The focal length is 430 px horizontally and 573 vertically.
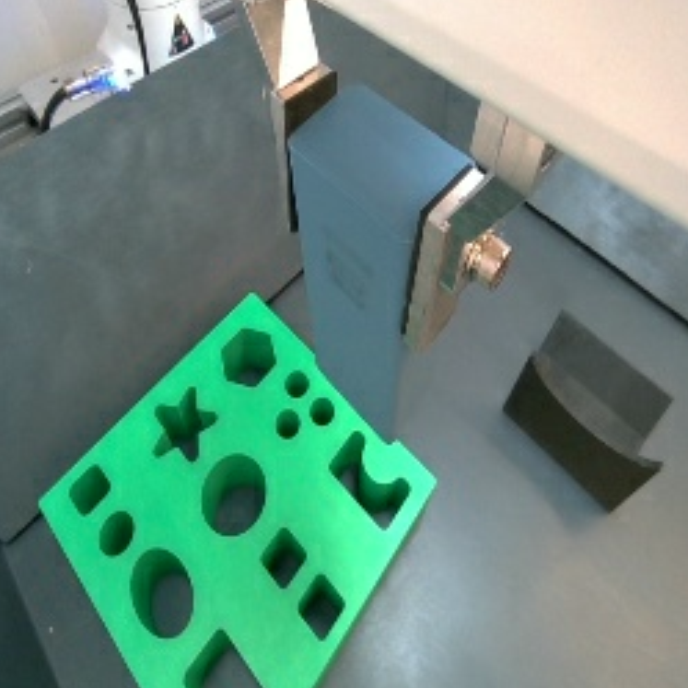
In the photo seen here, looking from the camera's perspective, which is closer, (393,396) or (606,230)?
(393,396)

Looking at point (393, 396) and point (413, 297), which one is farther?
point (393, 396)

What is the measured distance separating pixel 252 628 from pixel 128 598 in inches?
3.71

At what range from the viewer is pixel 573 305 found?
530 millimetres

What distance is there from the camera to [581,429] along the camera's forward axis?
392mm

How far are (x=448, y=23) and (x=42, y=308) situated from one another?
41.5 centimetres

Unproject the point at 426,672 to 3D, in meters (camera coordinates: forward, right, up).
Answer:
(0.345, 0.067, -0.198)

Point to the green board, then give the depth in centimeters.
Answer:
[239,504], 39.7 centimeters

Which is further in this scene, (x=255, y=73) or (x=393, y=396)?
(x=255, y=73)

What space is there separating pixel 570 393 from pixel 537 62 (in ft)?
1.53

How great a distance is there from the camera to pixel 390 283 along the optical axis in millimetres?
128

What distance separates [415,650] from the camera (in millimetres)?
352

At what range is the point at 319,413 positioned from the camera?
41.2cm

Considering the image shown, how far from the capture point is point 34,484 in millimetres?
379

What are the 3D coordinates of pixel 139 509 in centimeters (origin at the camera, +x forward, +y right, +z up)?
(34.1, -16.4, -10.0)

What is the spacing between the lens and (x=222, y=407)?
1.266 ft

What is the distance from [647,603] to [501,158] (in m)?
0.42

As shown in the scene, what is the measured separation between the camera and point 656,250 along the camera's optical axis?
1.680 ft
